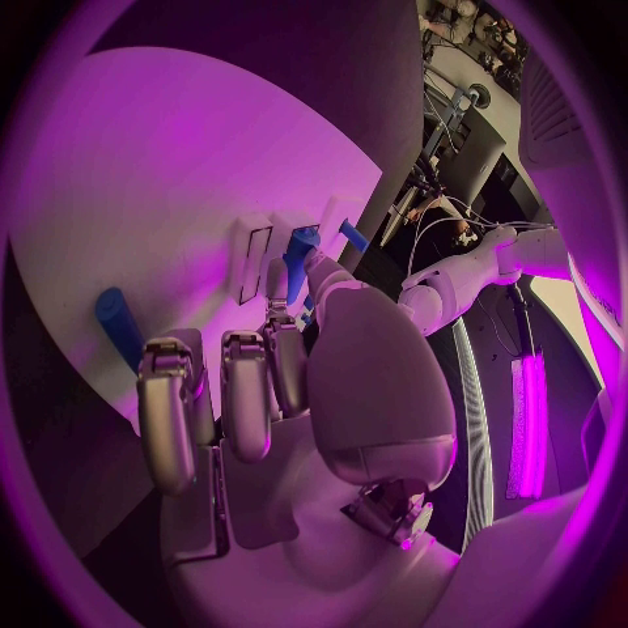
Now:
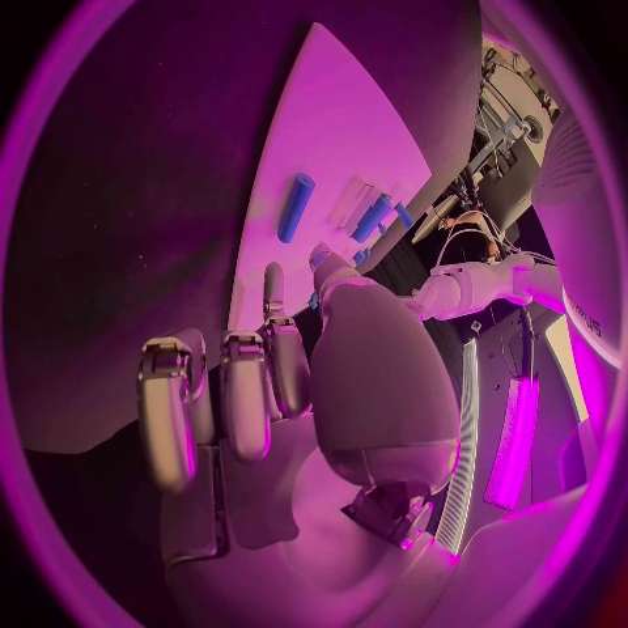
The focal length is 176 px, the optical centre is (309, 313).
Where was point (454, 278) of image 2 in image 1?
[431, 285]
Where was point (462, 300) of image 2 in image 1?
[445, 308]
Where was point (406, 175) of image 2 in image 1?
[344, 185]
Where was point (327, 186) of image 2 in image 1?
[188, 268]
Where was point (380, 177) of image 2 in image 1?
[294, 204]
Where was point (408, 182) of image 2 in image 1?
[352, 192]
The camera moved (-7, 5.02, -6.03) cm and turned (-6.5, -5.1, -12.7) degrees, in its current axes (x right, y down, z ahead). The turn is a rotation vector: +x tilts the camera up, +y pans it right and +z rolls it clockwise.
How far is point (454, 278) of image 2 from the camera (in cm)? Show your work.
Match in image 1: (431, 285)
Lens distortion: too large to triangulate
Depth: about 33.8 cm
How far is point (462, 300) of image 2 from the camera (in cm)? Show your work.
Match in image 1: (445, 308)
Lens distortion: too large to triangulate
Depth: about 32.9 cm
